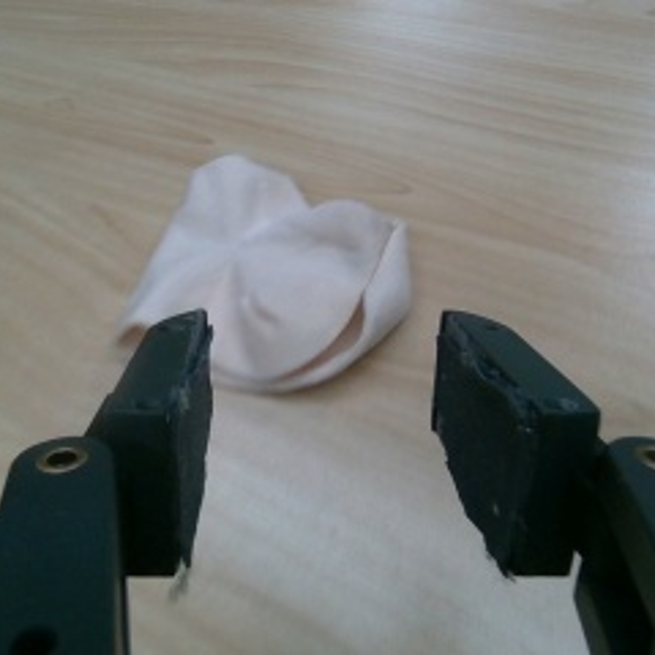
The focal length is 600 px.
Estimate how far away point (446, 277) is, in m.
0.21
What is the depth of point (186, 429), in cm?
7.8
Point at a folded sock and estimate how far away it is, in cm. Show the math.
Position in the image: (279, 287)
Opposite edges: (228, 386), (318, 205)
Size in pixels = √((318 − 228)² + (386 − 205)²) = 202 px
Actual size ≈ 7.1 cm
Depth = focal length × actual size / size in pixels = 600 × 7.1 / 202 = 21.1 cm
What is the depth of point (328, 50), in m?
0.31
